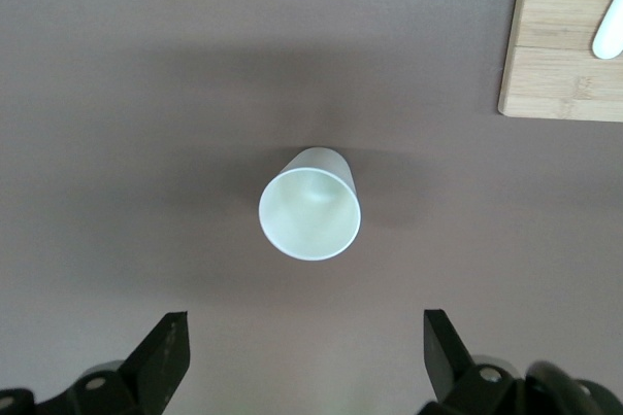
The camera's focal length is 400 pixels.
- gripper advance to level with the cup: 0.21 m
- Up or down in image to aim the gripper at the cup: Up
